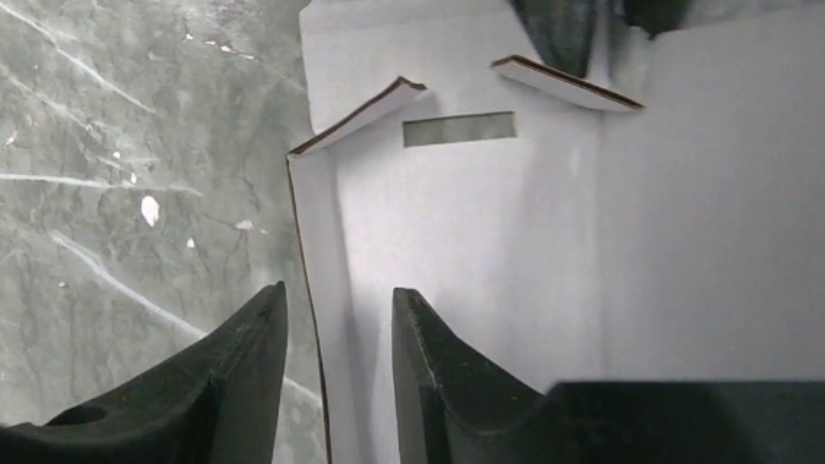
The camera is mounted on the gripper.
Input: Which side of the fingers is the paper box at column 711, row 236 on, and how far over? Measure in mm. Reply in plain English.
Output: The lateral offset of the paper box from the gripper fingertips is 100 millimetres right.
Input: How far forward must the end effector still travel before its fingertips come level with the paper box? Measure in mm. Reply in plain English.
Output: The gripper's remaining advance to be level with the paper box is 25 millimetres.
